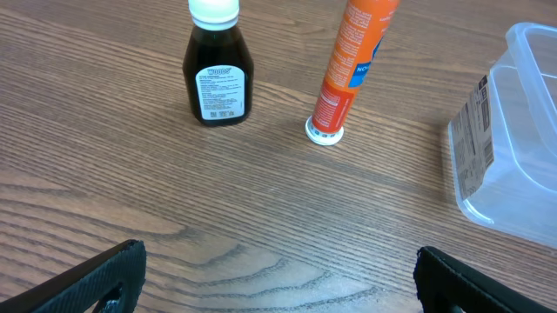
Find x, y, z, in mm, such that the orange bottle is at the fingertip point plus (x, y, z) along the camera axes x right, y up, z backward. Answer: (49, 112, -57)
